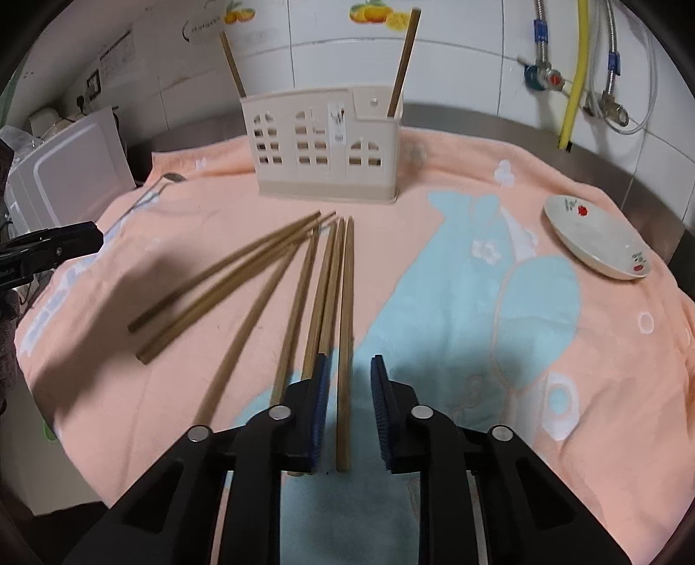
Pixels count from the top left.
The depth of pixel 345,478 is 12 centimeters.
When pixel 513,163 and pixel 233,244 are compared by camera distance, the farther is pixel 513,163.
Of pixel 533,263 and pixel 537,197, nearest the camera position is pixel 533,263.
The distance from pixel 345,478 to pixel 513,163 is 44 centimeters.
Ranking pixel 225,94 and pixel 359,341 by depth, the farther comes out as pixel 225,94.
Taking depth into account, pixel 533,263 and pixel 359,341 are 20 centimeters apart.
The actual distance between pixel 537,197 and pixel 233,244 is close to 43 centimeters.
